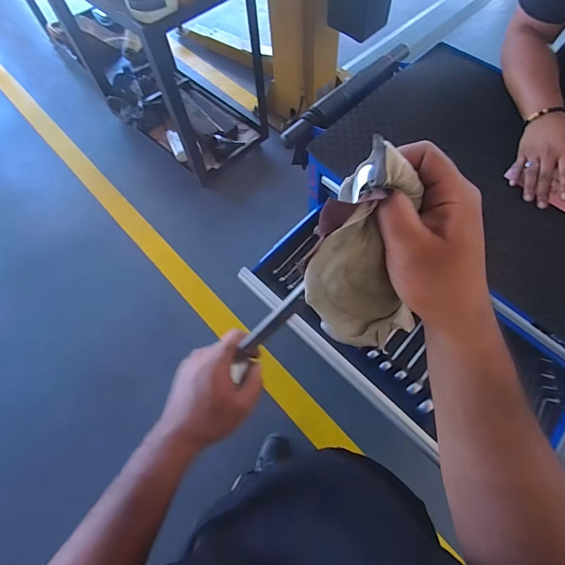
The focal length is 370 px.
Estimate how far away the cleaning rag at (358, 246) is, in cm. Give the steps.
Endpoints: (374, 135), (360, 348)
Real size: about 15.4 cm
Size in the image = sqrt((374 - 360)^2 + (348 - 135)^2) = 213 px
Distance from the camera = focal length * real size / size in the image = 370 * 15.4 / 213 = 26.8 cm
